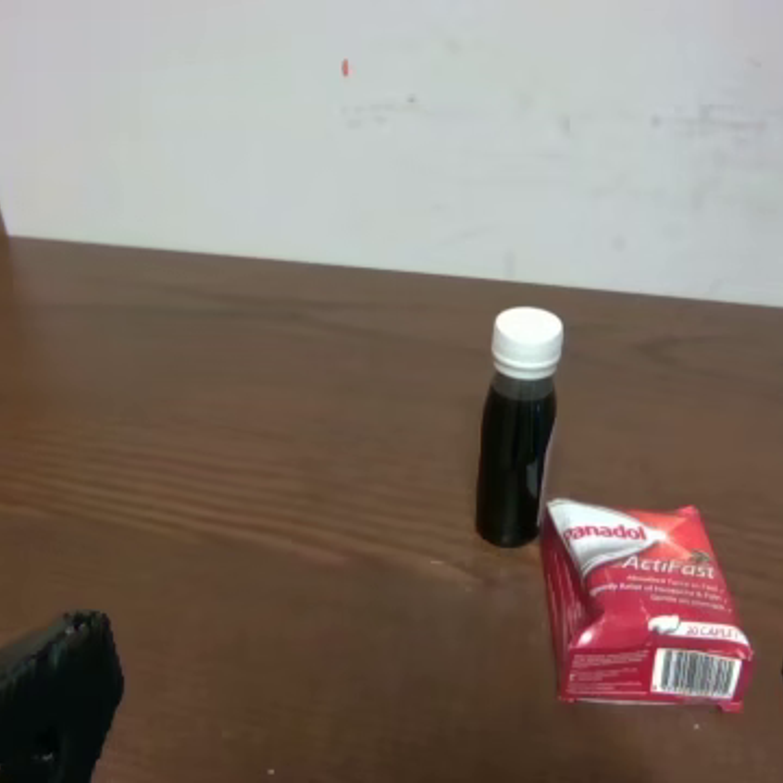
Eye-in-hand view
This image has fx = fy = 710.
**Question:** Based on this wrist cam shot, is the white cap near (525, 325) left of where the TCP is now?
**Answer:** no

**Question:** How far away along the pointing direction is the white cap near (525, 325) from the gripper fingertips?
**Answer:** 8.4 inches

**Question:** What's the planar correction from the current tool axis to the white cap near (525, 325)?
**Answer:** right by 1.5 inches, down by 1.4 inches

